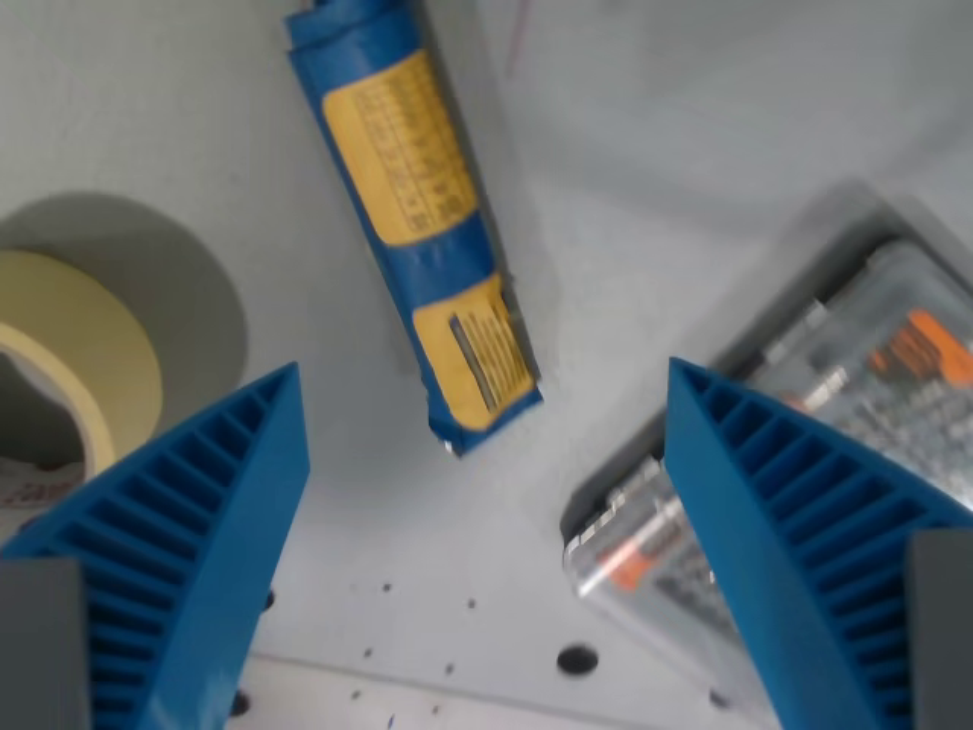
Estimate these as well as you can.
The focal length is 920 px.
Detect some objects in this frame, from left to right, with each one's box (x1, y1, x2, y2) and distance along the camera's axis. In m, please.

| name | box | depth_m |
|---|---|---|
| masking tape roll | [0, 251, 163, 479] | 0.289 |
| blue battery pack | [286, 0, 541, 455] | 0.261 |

